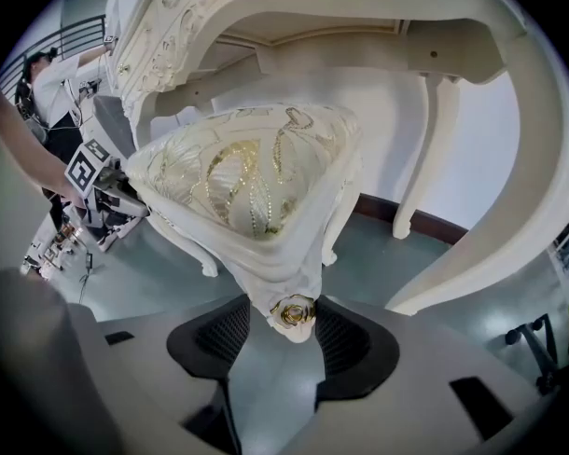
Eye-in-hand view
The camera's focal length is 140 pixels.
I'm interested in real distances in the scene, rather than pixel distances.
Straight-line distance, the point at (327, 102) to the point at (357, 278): 585 millimetres.
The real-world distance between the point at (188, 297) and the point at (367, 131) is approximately 844 millimetres.
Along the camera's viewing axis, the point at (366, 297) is 355 millimetres out.
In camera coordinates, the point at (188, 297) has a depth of 426 millimetres.
